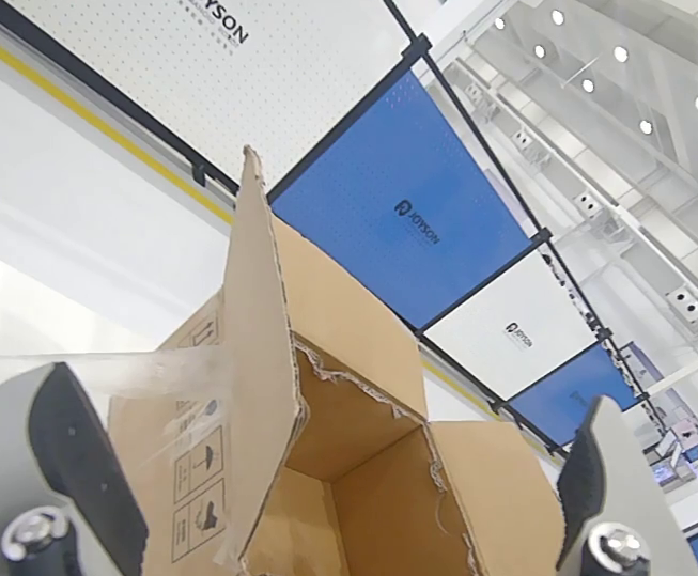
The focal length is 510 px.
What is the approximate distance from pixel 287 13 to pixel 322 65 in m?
0.248

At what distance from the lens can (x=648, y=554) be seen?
0.077 metres

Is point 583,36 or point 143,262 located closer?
point 143,262

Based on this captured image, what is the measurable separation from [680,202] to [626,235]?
82.8 cm

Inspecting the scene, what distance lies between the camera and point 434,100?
100.67 inches

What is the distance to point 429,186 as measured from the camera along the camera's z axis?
2841mm

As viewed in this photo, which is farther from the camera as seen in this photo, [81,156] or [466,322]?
[466,322]

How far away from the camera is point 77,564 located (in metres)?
0.072

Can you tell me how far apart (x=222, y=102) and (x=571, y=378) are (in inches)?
131.00

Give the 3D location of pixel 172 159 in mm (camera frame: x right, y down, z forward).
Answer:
(-813, -585, 2455)

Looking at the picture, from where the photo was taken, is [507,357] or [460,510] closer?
[460,510]

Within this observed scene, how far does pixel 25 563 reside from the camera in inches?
2.68

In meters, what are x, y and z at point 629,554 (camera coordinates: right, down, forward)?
(0.045, 0.042, 0.076)

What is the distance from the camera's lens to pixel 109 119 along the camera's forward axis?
222.8 cm

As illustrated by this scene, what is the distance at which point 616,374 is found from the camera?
420.2cm

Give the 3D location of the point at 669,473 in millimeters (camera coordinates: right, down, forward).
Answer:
(3411, 1956, 5170)

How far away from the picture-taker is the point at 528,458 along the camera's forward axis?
1.820 feet

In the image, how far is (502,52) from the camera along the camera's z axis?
25.796ft

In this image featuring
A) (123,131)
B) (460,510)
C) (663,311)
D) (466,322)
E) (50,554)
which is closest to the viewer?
(50,554)

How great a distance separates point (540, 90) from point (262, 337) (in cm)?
840.2

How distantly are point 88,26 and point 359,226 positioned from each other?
1.504 m

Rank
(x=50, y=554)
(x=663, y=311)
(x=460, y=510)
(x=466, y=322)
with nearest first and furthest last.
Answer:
1. (x=50, y=554)
2. (x=460, y=510)
3. (x=466, y=322)
4. (x=663, y=311)

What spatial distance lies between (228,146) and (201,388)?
2.318 m
